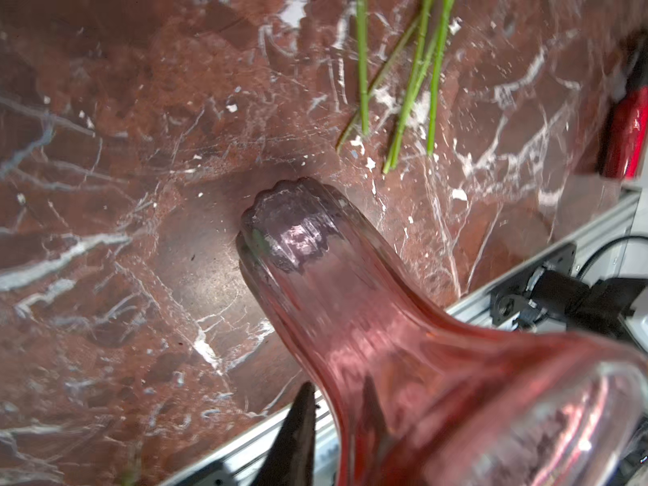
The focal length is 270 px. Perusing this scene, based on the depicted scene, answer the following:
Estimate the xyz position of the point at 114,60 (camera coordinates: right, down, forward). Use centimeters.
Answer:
(-12.7, -10.4, 17.4)

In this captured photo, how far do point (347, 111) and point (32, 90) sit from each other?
202mm

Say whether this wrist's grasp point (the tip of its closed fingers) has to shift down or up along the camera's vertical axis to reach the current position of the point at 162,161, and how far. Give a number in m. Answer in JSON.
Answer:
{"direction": "up", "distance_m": 0.105}

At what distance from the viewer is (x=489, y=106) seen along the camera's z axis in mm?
295

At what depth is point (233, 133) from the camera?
0.691 ft

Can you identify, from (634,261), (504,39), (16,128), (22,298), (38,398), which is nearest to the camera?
(16,128)

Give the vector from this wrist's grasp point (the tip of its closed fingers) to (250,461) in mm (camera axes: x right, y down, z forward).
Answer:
(-89, 185, 227)

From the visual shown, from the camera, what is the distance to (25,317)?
20.0cm

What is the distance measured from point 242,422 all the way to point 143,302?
0.17 meters

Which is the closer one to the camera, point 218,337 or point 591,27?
point 218,337

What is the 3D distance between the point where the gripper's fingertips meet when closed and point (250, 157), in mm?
181

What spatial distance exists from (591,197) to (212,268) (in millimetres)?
601

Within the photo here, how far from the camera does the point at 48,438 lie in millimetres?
231

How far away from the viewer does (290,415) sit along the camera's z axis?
79 millimetres

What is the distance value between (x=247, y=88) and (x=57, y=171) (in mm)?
130

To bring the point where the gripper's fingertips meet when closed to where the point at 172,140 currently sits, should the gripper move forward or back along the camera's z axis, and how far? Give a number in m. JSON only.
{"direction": "forward", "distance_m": 0.104}

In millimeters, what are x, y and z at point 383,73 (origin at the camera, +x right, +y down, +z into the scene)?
(53, -140, 238)

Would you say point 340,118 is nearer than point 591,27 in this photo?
Yes

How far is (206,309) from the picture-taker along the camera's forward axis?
0.25m

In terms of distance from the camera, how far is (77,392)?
0.749ft

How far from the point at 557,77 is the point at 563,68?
0.53 inches

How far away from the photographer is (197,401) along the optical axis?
0.892 ft

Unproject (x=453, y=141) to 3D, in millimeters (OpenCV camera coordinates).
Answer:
(144, -104, 291)

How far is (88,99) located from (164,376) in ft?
0.68

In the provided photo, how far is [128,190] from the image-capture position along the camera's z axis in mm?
198

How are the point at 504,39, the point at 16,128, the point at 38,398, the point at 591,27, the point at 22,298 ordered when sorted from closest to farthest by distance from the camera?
the point at 16,128, the point at 22,298, the point at 38,398, the point at 504,39, the point at 591,27

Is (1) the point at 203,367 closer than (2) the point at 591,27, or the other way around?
(1) the point at 203,367
